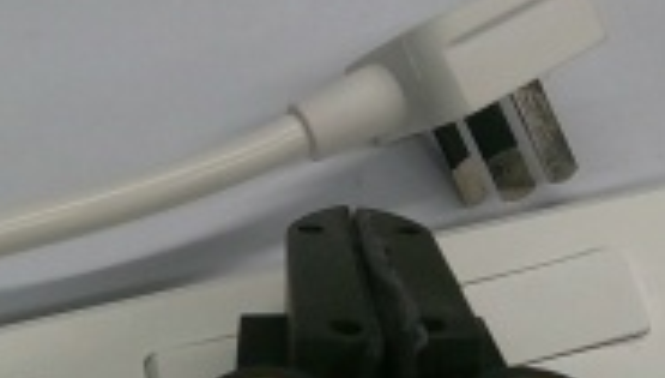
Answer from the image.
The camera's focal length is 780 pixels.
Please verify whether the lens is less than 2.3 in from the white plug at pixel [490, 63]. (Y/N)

N

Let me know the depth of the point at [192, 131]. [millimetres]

151 mm

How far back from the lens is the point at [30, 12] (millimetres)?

158 mm

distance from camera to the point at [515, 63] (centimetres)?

12.7 cm

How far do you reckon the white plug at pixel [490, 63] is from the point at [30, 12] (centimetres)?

9.3 cm

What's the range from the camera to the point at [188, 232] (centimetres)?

14.2 cm

